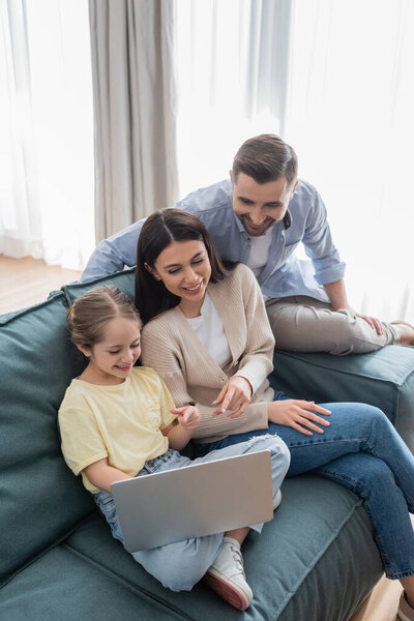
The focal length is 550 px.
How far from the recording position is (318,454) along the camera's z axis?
1.39 metres

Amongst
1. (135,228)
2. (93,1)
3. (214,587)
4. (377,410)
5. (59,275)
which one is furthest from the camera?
(59,275)

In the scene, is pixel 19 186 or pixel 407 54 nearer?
pixel 407 54

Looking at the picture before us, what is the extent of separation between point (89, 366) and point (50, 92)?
2.80 meters

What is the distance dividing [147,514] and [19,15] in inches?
137

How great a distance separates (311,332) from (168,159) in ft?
5.48

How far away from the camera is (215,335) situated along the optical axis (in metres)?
1.55

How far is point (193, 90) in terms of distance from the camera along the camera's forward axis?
2941mm

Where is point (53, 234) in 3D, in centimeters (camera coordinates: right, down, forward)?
(-109, -54, 390)

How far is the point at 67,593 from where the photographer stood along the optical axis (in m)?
1.08

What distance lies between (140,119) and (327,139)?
1.06 meters

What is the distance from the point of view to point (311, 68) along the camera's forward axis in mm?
2539

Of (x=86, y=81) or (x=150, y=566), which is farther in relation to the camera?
(x=86, y=81)

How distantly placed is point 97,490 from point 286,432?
19.6 inches

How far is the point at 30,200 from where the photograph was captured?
152 inches

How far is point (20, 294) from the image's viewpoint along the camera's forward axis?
3477 millimetres

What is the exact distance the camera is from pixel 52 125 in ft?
11.9

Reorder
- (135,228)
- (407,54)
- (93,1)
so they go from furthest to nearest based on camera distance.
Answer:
(93,1), (407,54), (135,228)

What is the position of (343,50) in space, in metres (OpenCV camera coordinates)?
(0.61, -1.16, 2.46)

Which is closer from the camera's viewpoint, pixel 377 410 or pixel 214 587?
pixel 214 587

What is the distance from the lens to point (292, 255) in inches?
82.2

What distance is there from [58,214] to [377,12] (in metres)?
2.38

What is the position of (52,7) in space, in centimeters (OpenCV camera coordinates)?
(-94, -184, 335)
